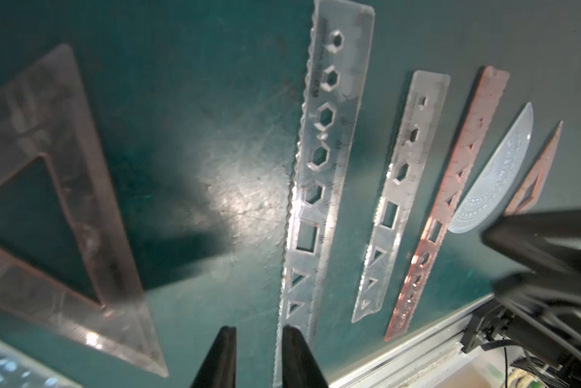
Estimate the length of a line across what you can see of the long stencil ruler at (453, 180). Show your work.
Physical span: about 21.2 cm
Edge pixels: (392, 338), (497, 70)
Span in the image = sqrt((497 - 392)^2 + (338 - 70)^2) = 288 px
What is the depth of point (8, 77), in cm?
6.5
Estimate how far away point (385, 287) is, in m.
0.193
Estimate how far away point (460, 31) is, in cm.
13.0
